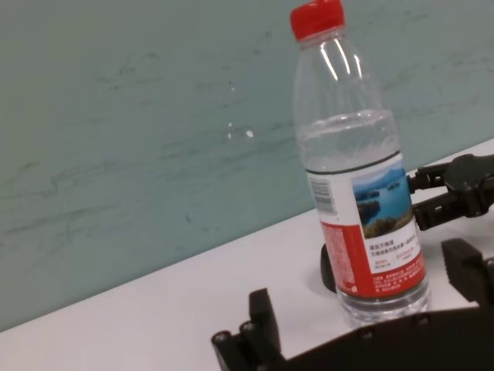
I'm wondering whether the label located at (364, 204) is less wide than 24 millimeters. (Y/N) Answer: N.
